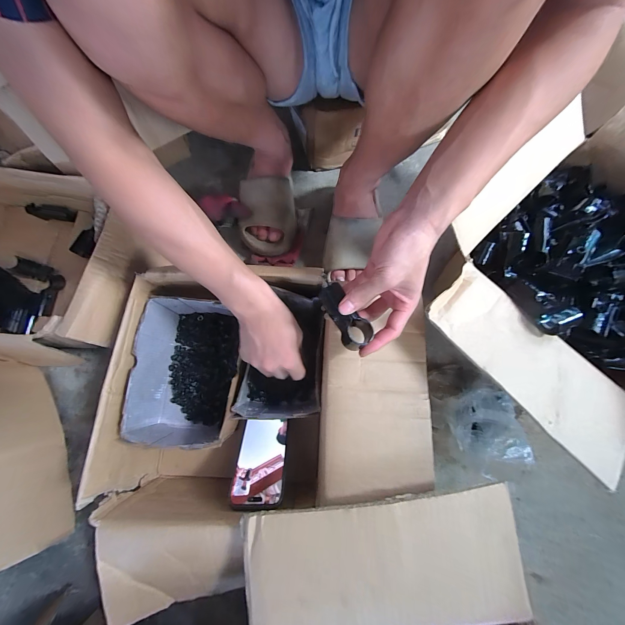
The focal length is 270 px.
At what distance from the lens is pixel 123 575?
320 millimetres

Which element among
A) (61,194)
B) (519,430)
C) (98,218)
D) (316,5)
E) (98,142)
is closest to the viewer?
(98,142)

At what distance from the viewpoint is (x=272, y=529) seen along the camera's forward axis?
0.290m

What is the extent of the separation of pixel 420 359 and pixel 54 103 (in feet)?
1.514

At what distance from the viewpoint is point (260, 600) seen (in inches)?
11.06

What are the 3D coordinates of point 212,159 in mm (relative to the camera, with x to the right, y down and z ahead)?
(-234, -359, 631)

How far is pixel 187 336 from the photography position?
1.612 ft

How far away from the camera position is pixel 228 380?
0.454 meters

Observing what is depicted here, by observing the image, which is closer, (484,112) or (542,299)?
(484,112)

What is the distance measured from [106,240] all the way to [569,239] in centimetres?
68.7

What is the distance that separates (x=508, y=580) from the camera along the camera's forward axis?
0.290m

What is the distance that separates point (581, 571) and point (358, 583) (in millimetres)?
397

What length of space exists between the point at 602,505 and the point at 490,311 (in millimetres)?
370

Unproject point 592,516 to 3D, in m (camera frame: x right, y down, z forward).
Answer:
(0.433, 0.315, 0.416)

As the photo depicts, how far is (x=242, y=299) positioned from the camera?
335 mm

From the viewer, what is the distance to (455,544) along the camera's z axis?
290mm

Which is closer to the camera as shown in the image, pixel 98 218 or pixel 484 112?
pixel 484 112

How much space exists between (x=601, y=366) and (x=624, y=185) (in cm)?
33.7

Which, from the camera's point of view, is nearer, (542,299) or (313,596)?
(313,596)

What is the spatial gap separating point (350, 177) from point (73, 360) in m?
0.576

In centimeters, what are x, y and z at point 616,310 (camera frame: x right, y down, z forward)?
(41.4, -0.2, 36.8)

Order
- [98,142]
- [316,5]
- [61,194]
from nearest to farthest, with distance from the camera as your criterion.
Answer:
[98,142] < [316,5] < [61,194]

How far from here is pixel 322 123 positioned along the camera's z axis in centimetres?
49.3
